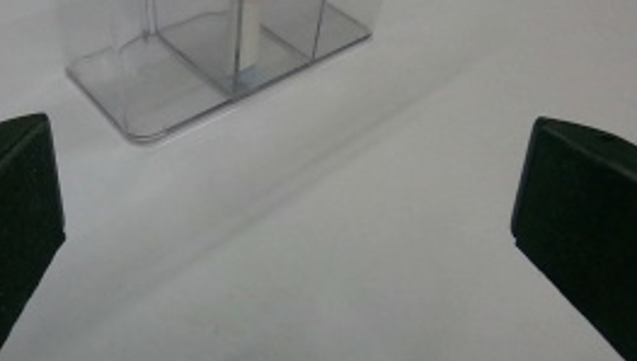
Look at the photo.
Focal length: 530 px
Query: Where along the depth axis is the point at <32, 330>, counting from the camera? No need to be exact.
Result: 128 millimeters
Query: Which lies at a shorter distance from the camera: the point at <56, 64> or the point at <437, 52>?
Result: The point at <56, 64>
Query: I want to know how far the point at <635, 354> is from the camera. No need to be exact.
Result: 81 millimeters
